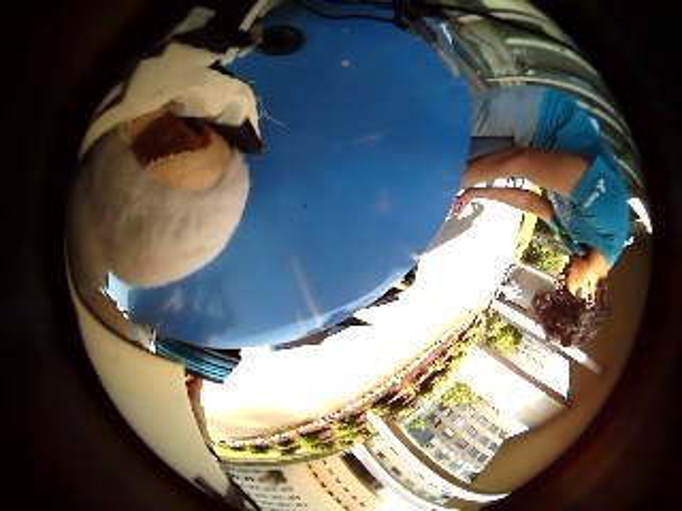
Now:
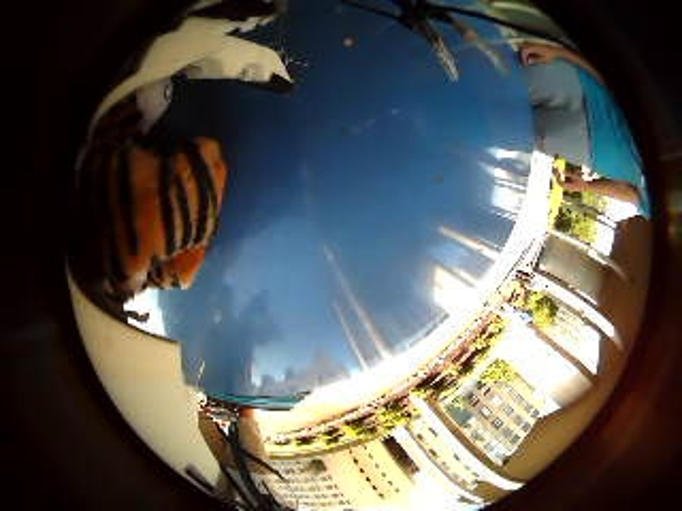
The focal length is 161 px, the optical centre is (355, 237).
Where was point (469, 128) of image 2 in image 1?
[340, 173]
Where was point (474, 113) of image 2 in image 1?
[349, 162]
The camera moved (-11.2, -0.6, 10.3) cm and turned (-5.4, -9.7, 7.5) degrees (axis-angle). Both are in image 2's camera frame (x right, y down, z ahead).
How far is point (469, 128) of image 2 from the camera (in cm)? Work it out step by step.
In image 1: (340, 173)
Lens distortion: too large to triangulate
Estimated depth ≈ 11.8 cm
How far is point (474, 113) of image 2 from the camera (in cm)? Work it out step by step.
In image 1: (349, 162)
Lens distortion: too large to triangulate
Estimated depth ≈ 11.5 cm
